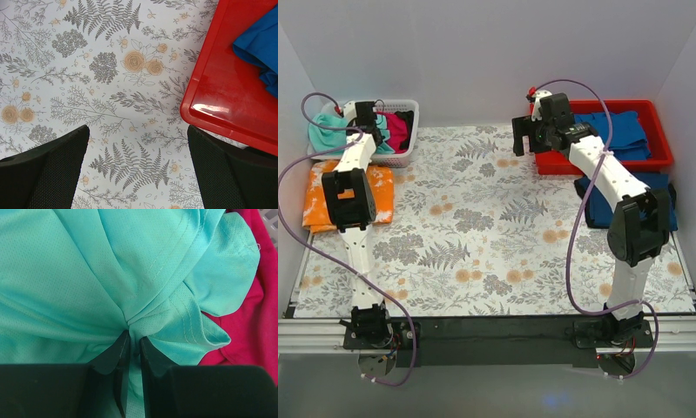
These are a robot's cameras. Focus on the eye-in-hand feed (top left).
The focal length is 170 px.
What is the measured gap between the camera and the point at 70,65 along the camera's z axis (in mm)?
341

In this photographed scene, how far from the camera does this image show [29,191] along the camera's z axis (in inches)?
2.72

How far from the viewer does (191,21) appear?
0.310 meters

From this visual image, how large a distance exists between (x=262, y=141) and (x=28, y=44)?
45.5 centimetres

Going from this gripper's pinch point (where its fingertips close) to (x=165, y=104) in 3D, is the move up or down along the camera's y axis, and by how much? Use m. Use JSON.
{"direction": "up", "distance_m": 0.022}

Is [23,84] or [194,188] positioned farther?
[23,84]

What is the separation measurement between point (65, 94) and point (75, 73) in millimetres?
46

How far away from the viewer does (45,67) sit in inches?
13.71

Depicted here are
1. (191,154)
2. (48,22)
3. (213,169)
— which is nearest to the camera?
(213,169)

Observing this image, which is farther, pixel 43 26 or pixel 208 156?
pixel 43 26

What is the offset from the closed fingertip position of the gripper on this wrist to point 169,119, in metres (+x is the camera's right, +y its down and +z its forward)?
(0.057, 0.004, 0.169)

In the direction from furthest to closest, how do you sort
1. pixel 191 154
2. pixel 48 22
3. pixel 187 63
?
pixel 48 22
pixel 187 63
pixel 191 154

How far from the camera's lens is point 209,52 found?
0.233 metres

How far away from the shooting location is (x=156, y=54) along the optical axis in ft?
1.047

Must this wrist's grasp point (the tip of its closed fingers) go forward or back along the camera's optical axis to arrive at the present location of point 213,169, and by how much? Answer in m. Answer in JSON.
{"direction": "back", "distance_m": 0.054}

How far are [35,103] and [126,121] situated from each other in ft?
0.645

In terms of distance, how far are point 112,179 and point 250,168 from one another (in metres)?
0.311

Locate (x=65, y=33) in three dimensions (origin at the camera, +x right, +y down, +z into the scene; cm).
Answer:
(-14.9, -14.7, 34.2)

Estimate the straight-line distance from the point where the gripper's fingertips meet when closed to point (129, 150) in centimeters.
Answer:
19.2

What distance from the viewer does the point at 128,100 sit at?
327 mm

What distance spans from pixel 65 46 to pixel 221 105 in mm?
320

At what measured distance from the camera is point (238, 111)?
0.981 ft

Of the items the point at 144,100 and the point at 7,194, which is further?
the point at 144,100

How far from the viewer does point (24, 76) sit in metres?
0.355

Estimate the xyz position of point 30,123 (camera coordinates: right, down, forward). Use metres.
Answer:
(-0.228, 0.036, 0.355)

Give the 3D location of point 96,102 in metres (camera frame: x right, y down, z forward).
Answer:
(-0.084, -0.008, 0.335)

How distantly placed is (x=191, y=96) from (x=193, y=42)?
0.128m
